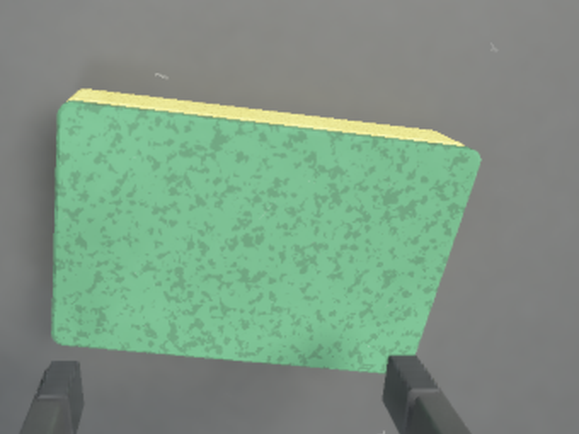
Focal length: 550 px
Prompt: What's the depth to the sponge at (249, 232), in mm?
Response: I'd say 152 mm.

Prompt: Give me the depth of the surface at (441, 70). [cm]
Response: It's 17.5 cm away.

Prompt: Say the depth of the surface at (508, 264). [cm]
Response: About 20.4 cm from the camera.

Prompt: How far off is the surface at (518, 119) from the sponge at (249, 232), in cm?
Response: About 9.2 cm.

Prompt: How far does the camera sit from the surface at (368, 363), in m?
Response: Its depth is about 0.175 m.

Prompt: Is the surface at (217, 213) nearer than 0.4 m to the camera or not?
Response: Yes

